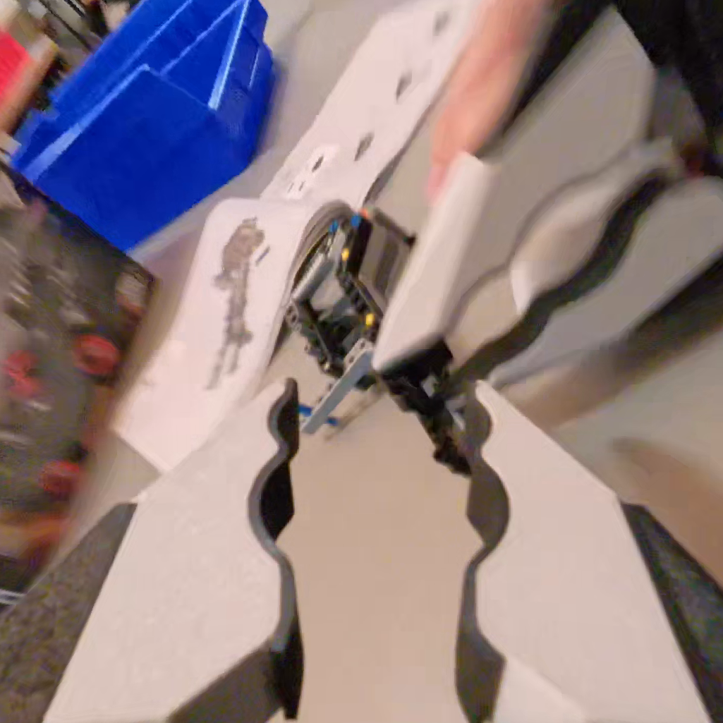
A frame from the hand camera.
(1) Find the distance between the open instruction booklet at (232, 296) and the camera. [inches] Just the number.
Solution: 14.8
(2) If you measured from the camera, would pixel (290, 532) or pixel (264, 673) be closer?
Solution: pixel (264, 673)
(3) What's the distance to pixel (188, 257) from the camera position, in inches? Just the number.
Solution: 19.5
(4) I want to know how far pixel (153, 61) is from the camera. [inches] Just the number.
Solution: 25.7
